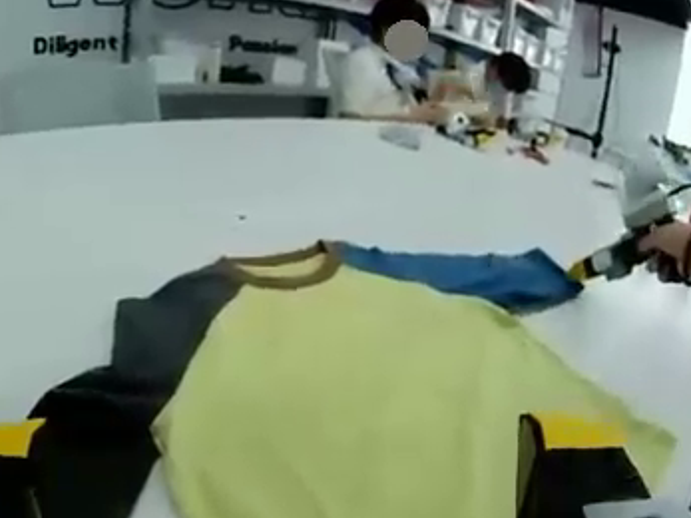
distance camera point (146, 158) 68.7 cm
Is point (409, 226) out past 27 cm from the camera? yes
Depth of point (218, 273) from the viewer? 39.9 cm
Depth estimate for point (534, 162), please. 126.5 cm
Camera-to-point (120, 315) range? 30.4 cm
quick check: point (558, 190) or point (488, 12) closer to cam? point (558, 190)
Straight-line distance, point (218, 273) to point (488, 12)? 422.8 cm
